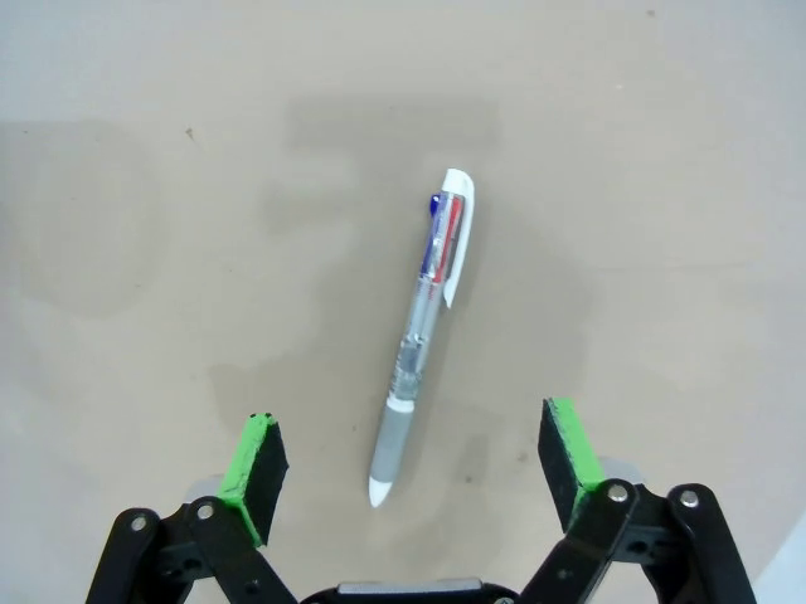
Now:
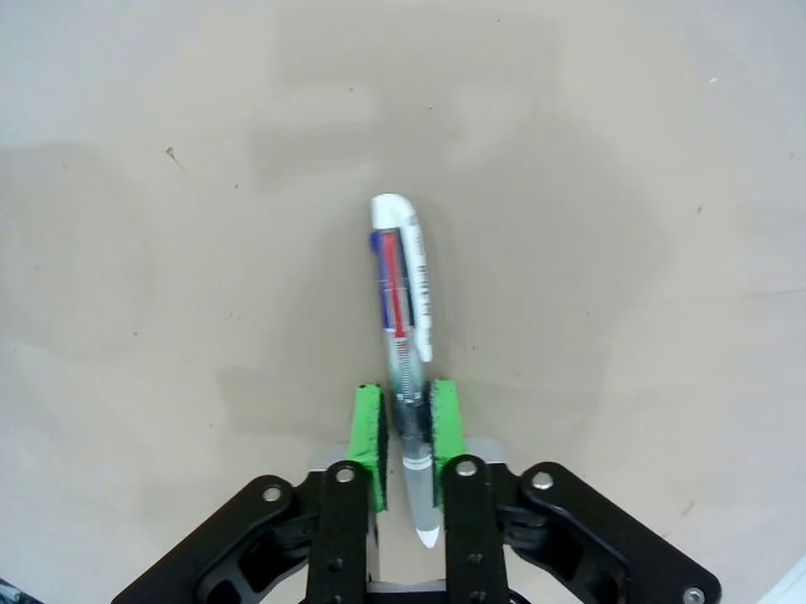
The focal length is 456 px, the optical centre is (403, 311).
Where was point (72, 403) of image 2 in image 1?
[66, 356]
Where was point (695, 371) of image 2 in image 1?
[627, 338]
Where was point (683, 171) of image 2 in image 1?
[597, 159]
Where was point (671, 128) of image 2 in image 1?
[585, 124]
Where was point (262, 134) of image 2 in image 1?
[264, 120]
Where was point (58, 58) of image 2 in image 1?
[103, 50]
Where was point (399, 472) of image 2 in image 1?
[361, 426]
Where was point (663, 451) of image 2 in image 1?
[605, 418]
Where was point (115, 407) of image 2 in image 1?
[107, 359]
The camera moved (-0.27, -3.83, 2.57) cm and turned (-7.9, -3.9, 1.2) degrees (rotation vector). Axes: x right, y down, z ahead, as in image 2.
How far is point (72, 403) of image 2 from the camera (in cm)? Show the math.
Match in image 1: (66, 356)
Lens distortion: too large to triangulate
Estimated depth ≈ 15.2 cm
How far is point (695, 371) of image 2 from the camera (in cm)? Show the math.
Match in image 1: (627, 338)
Lens distortion: too large to triangulate
Estimated depth ≈ 14.9 cm
